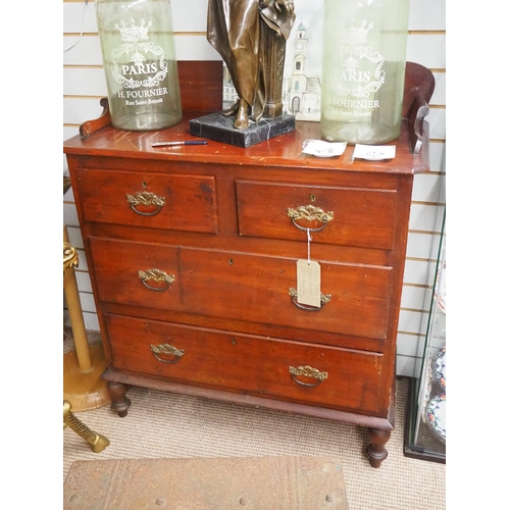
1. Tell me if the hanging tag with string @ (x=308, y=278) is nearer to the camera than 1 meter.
no
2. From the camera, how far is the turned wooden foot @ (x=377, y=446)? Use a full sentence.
The camera sees the turned wooden foot @ (x=377, y=446) at a depth of 2.41 meters.
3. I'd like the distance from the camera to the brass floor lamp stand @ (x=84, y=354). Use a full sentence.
The distance from the camera to the brass floor lamp stand @ (x=84, y=354) is 2.76 meters.
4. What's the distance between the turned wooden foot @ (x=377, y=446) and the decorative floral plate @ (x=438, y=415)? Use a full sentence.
The turned wooden foot @ (x=377, y=446) and the decorative floral plate @ (x=438, y=415) are 0.21 meters apart.
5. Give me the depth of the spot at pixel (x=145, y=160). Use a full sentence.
The scene depth at the spot at pixel (x=145, y=160) is 2.17 meters.
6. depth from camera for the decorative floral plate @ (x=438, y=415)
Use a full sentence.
The scene depth at the decorative floral plate @ (x=438, y=415) is 2.45 meters.
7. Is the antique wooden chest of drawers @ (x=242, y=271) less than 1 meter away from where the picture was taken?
no
